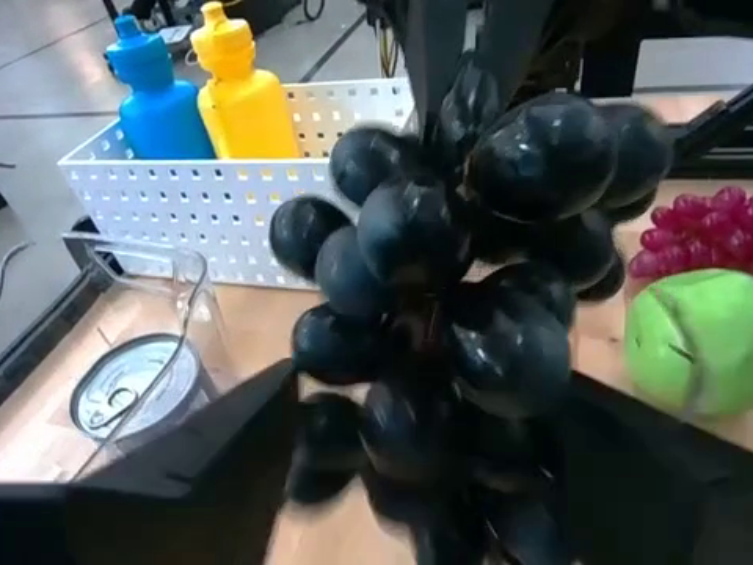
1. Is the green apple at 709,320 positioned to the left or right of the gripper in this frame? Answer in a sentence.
To center on the green apple at 709,320, the arm must translate right.
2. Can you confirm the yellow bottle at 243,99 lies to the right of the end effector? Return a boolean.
False
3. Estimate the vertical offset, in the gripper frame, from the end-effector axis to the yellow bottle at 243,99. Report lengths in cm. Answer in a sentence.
The gripper's vertical error to the yellow bottle at 243,99, expressed in its own frame, is 5.8 cm up.
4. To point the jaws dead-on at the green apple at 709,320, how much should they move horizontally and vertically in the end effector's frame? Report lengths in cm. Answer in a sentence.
The sideways and vertical offset from the gripper's axis to the green apple at 709,320 is 16.0 cm right and 4.8 cm down.
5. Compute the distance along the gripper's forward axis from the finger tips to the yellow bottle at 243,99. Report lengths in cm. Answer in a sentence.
Along where the gripper points, the separation between its tips and the yellow bottle at 243,99 is 33.9 cm.
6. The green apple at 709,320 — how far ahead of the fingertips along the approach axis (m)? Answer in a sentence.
Only counting the approach direction, the green apple at 709,320 is forward of the fingertip plane by 0.138 m.
